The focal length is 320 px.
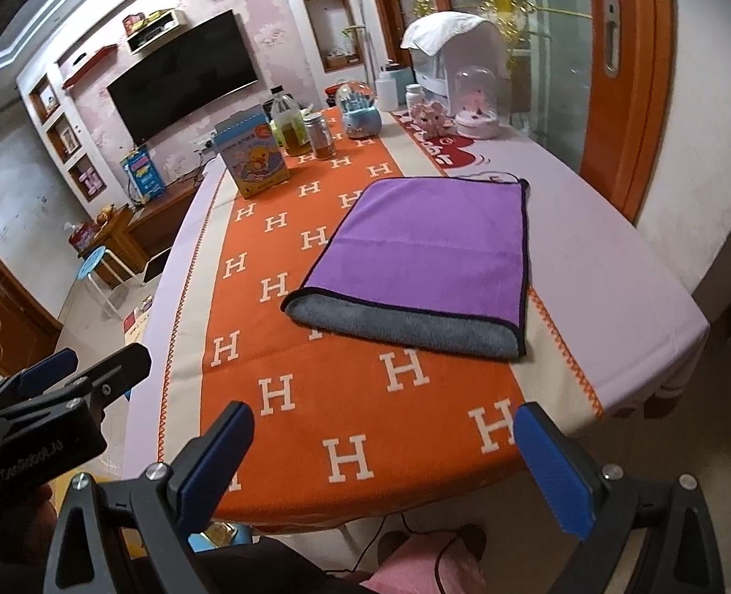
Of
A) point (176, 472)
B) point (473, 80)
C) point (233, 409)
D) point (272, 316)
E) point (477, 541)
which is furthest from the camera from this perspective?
point (477, 541)

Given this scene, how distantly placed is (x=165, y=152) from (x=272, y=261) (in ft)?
7.712

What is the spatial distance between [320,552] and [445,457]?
2.877 ft

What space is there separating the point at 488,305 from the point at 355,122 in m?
0.593

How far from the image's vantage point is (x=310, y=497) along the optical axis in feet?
0.859

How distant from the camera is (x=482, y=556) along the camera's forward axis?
2.167 feet

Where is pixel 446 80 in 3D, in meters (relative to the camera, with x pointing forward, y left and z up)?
(0.632, -0.189, 0.538)

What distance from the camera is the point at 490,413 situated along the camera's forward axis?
27.5 centimetres

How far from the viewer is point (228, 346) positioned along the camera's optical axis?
0.408 metres

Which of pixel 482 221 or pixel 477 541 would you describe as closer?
pixel 482 221

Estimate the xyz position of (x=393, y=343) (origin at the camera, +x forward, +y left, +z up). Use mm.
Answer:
(352, -31, -52)

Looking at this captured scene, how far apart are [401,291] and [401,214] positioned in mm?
157

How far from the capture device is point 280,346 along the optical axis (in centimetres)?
38.6

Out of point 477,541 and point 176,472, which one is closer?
point 176,472

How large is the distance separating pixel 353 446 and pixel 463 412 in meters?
0.113

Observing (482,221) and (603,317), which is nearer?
(603,317)

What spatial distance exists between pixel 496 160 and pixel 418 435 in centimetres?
53.9

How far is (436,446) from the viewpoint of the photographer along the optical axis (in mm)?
268

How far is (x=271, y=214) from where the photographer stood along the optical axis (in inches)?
23.45

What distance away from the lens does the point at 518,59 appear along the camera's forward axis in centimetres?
60.9

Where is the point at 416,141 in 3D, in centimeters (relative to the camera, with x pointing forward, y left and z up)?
(67.1, -11.3, 36.5)

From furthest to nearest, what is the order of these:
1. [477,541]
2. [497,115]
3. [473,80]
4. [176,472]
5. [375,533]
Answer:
1. [375,533]
2. [477,541]
3. [497,115]
4. [473,80]
5. [176,472]

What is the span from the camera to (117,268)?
1999mm
